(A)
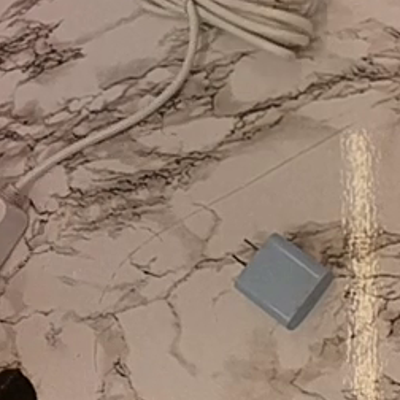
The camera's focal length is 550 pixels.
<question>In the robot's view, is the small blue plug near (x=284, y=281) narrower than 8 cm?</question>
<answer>Yes</answer>
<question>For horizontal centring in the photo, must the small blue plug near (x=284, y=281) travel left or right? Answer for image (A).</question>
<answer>Left</answer>
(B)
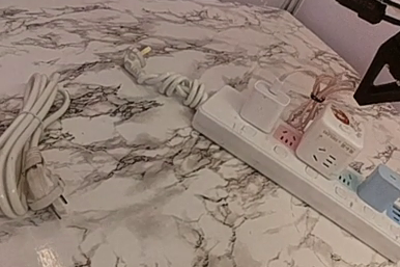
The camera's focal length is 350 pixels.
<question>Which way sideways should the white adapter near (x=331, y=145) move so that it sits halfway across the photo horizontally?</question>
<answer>Left</answer>
